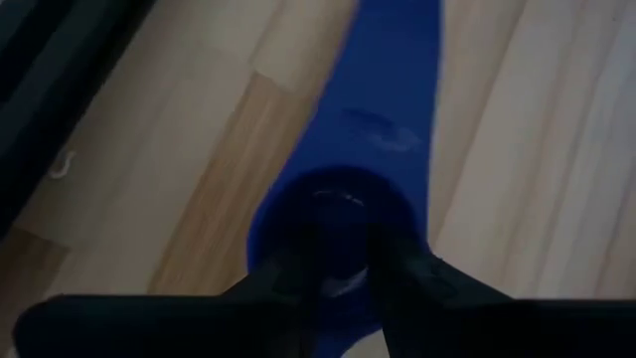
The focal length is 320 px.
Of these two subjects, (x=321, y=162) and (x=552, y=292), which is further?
(x=552, y=292)

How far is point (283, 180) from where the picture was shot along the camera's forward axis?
0.349 ft

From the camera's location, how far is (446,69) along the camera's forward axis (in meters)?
0.132

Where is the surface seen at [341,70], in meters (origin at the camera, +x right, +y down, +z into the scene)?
(0.008, -0.041, 0.118)

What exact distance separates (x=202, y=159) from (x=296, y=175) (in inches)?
1.21

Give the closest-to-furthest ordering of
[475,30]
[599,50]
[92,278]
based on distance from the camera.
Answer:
[92,278] → [475,30] → [599,50]

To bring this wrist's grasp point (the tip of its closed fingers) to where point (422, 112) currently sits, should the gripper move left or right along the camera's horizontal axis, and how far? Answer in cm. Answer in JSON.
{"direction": "right", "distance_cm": 3.0}

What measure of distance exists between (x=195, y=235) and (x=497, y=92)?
13.4cm

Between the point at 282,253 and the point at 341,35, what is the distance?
0.278 feet

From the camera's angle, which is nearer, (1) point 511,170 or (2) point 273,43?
(2) point 273,43

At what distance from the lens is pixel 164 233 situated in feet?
0.324

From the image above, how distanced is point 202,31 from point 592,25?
18.3 cm

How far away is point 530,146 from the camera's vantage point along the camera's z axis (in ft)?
0.465

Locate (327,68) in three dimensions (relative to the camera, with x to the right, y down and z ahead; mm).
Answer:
(3, -41, 117)

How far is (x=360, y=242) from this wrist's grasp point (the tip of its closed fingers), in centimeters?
0.4

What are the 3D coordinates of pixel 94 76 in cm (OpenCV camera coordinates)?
(-6.6, -3.1, 9.4)

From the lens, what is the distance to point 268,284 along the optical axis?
62 mm

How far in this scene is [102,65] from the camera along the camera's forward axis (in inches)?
3.72

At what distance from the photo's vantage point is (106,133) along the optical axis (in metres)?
0.096

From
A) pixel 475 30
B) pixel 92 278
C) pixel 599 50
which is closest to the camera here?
pixel 92 278

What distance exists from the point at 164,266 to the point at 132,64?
0.063 meters

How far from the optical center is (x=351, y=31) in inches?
4.72

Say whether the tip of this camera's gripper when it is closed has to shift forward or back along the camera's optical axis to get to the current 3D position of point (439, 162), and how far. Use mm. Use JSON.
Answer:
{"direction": "forward", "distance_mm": 18}

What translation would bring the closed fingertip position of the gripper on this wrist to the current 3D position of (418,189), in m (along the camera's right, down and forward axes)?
(0.027, -0.016, 0.013)

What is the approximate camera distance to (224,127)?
10.6 cm

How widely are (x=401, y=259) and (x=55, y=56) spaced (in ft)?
0.350

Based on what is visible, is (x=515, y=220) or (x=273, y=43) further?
(x=515, y=220)
